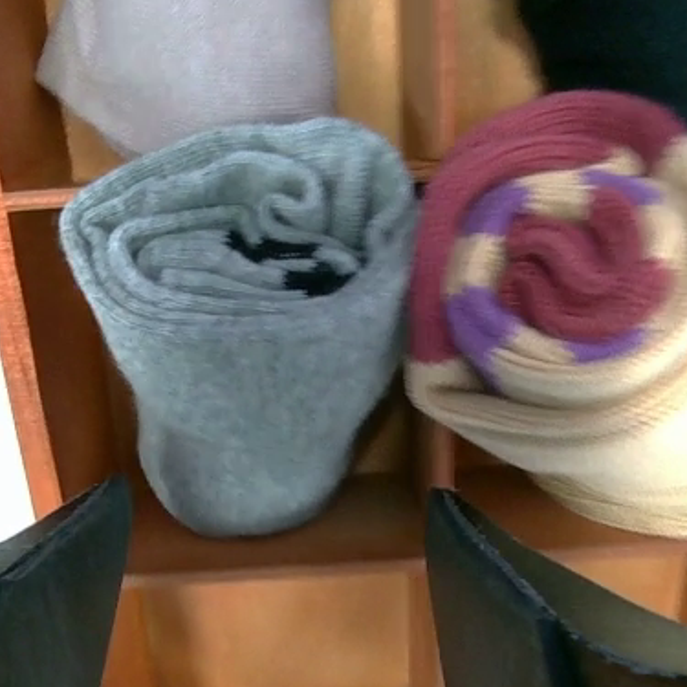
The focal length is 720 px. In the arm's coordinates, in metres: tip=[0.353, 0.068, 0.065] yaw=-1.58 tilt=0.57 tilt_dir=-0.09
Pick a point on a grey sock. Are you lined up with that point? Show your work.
Grey sock: pixel (240, 255)
Going straight down, the gripper lands at: (276, 494)
Error right in the picture: about -0.006 m
Error up in the picture: about 0.051 m
Picture right, in the arm's axes = (cos(yaw), sin(yaw)) = (cos(-1.58), sin(-1.58)) = (-0.009, -1.000)
Picture up, in the arm's axes = (-sin(yaw), cos(yaw)) = (1.000, -0.009)
Move = error right * picture right + error up * picture up = -0.006 * (-0.009, -1.000) + 0.051 * (1.000, -0.009) = (0.051, 0.006) m
Target = tip + move = (0.353, 0.068) + (0.051, 0.006) = (0.404, 0.074) m
Distance to move = sqrt(0.051^2 + 0.006^2) = 0.051 m
Lined up (within 0.02 m)? 0.051 >= 0.02, so no
